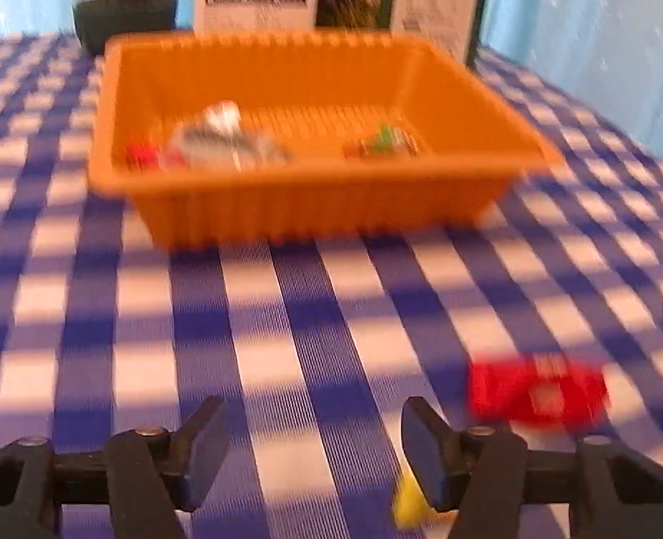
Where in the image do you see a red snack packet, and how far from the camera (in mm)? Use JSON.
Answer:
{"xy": [537, 394], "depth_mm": 213}

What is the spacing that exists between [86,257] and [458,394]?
21.0cm

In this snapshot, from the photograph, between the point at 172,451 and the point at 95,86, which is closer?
the point at 172,451

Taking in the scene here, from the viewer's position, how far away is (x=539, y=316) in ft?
0.94

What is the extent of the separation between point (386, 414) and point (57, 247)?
205mm

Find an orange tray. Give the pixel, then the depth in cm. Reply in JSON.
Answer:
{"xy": [318, 204], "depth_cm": 29.1}

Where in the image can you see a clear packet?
(225, 143)

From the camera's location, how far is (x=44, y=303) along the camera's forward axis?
248 millimetres

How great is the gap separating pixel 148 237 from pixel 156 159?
4.8 cm

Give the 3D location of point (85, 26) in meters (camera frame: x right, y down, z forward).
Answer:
(-0.280, -0.280, 0.521)

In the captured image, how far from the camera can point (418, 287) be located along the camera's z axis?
29.4cm

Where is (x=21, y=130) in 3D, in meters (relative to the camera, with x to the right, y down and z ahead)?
(-0.256, -0.116, 0.381)

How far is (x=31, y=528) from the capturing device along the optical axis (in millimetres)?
59

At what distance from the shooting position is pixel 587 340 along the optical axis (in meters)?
0.27

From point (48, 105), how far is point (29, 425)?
1.122 feet

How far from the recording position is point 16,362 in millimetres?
216

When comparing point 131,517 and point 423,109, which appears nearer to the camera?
point 131,517

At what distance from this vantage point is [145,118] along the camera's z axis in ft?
1.27

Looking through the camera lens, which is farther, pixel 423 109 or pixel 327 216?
pixel 423 109

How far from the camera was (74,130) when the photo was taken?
38.9cm
